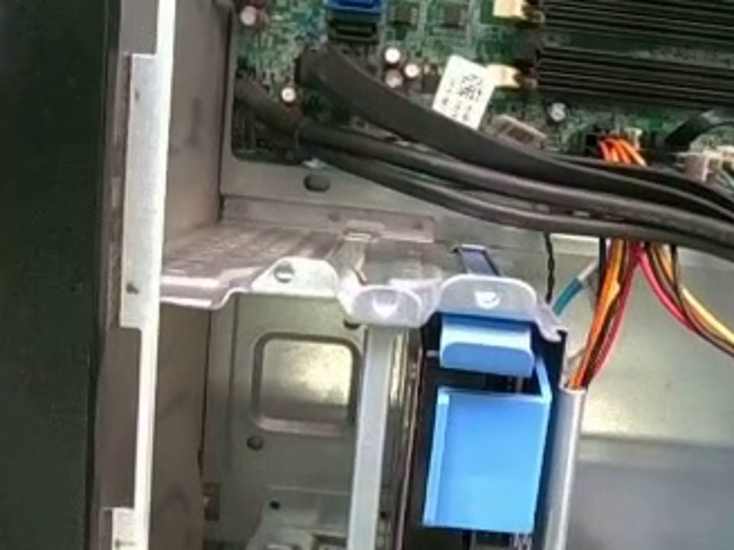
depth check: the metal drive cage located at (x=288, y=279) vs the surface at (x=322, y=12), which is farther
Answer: The surface at (x=322, y=12)
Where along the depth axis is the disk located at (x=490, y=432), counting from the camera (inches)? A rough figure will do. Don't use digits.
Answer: Six inches
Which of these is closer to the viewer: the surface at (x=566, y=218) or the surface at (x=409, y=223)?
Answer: The surface at (x=566, y=218)
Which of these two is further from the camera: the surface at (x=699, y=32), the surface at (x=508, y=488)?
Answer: The surface at (x=699, y=32)
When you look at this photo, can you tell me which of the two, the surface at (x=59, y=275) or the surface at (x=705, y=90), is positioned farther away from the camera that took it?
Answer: The surface at (x=705, y=90)
